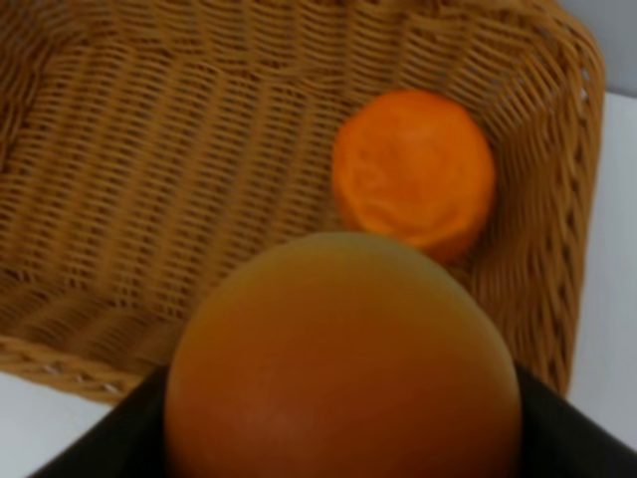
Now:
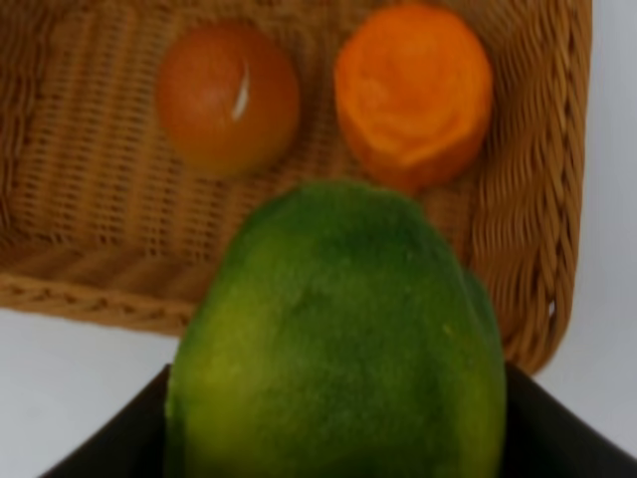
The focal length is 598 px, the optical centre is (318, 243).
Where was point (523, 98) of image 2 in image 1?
[523, 195]
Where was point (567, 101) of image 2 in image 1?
[569, 210]
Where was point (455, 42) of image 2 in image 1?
[462, 134]
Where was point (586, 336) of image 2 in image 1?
hidden
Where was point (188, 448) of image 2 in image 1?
on the gripper
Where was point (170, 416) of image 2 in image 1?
on the gripper
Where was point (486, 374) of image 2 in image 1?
on the gripper
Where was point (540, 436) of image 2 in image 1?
on the gripper
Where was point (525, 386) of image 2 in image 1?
on the gripper
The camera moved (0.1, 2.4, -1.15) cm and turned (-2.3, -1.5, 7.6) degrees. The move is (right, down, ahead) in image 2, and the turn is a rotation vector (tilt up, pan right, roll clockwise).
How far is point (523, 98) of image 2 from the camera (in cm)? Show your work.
Same point in image 1: (523, 195)
Lens distortion: small
Corrected for the turn = (523, 195) rotated by (2.3, 1.5, -7.6) degrees = (532, 142)
Parallax in y = 142 - 98 = 44 px
Pixels from centre = 142 - 243 = -101 px
Depth = (focal length × move down - pixels from centre × move ahead) / parallax = (598 × 2.4 - (-101) × (-1.15)) / 44 = (1435.2 - 116.15) / 44 = 1319.05 / 44 = 30.0 cm
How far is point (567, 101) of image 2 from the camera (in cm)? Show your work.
Same point in image 1: (569, 210)
Lens distortion: small
Corrected for the turn = (569, 210) rotated by (2.3, 1.5, -7.6) degrees = (580, 151)
Parallax in y = 151 - 101 = 50 px
Pixels from centre = 151 - 243 = -92 px
Depth = (focal length × move down - pixels from centre × move ahead) / parallax = (598 × 2.4 - (-92) × (-1.15)) / 50 = (1435.2 - 105.8) / 50 = 1329.4 / 50 = 26.6 cm
